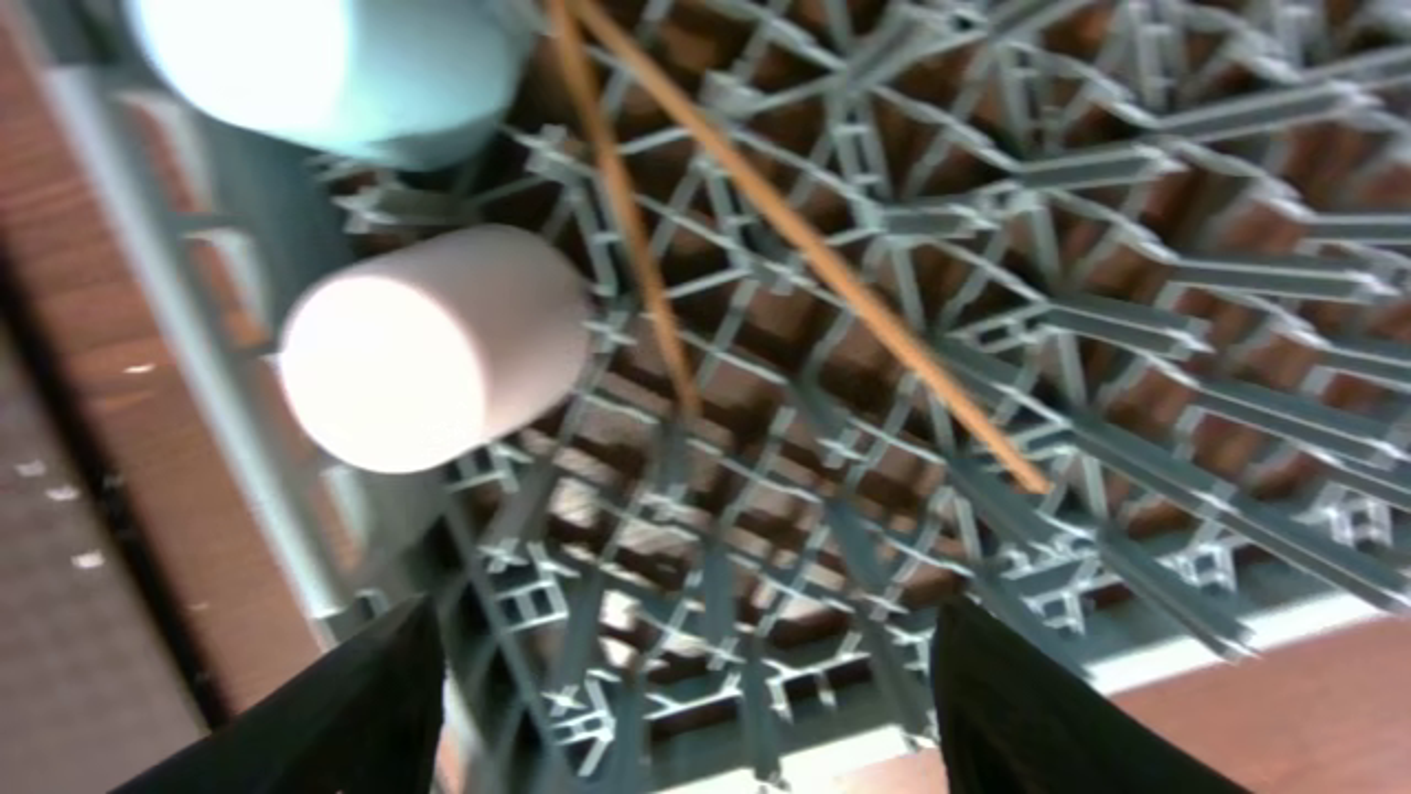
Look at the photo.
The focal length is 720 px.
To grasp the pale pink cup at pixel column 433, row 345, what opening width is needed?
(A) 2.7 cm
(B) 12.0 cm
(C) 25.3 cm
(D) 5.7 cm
D

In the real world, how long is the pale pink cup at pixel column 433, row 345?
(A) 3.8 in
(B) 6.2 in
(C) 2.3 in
A

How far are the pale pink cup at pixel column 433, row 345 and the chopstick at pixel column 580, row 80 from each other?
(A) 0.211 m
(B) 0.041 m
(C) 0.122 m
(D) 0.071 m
C

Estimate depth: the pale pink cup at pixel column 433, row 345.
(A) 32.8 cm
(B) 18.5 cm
B

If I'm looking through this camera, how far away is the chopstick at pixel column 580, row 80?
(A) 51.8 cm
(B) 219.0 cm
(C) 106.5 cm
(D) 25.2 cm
D

